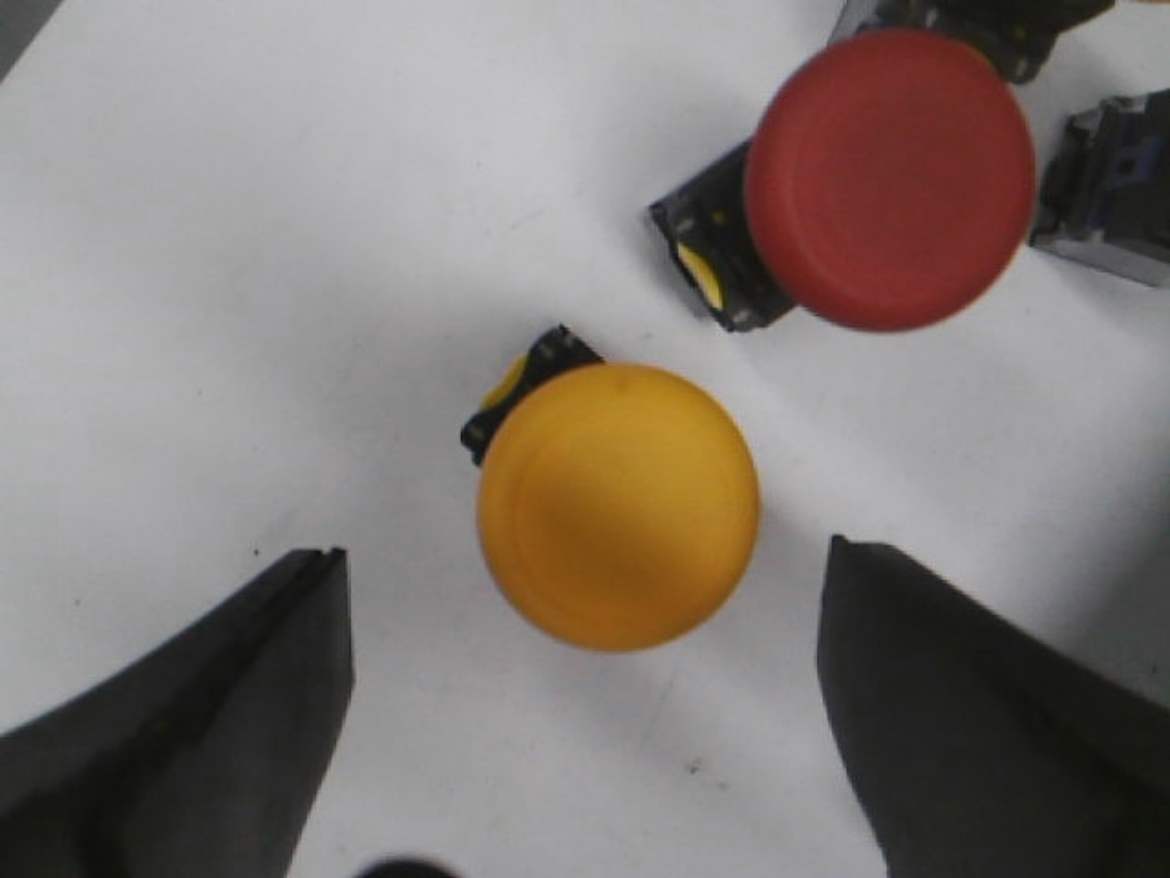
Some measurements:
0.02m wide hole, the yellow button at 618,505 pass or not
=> No
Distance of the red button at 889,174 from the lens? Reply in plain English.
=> Depth: 0.118m.
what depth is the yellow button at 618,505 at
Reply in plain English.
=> Approximately 0.118m.
